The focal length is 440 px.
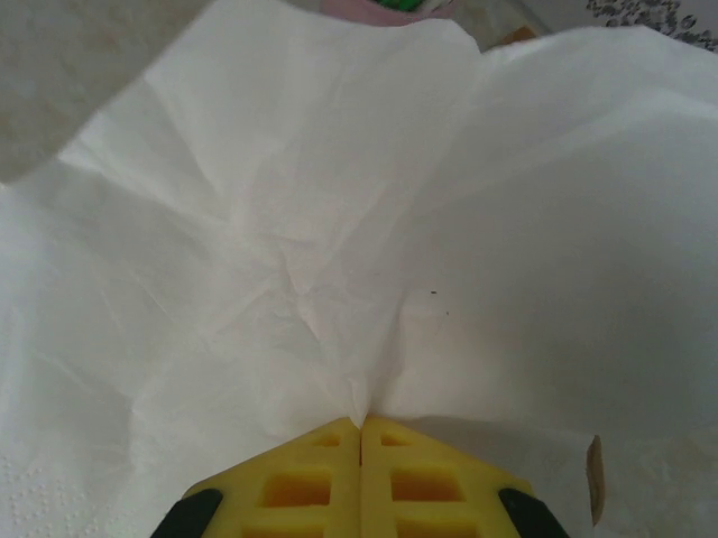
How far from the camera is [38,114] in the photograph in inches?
15.65

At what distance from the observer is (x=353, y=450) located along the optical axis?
75 millimetres

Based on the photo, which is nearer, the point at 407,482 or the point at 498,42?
the point at 407,482

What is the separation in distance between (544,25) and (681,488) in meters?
0.579

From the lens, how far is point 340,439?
0.080m

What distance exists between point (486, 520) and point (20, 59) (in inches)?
21.09

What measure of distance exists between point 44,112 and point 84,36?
3.64 inches

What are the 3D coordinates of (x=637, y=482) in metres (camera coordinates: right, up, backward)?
(0.276, -0.207, -0.433)

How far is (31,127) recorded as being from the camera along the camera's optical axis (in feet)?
1.289

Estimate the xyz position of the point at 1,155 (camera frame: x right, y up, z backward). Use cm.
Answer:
(-31.2, 10.3, -38.0)

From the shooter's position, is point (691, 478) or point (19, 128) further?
point (691, 478)

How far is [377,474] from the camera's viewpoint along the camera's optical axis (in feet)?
0.222

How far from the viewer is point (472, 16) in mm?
553

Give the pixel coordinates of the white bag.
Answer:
(281, 225)

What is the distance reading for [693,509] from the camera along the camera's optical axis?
1.440 ft

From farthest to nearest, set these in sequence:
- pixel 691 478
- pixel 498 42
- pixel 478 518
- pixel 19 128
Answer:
1. pixel 498 42
2. pixel 691 478
3. pixel 19 128
4. pixel 478 518

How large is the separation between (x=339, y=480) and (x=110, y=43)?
0.511 metres

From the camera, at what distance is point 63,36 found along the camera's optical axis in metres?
0.423
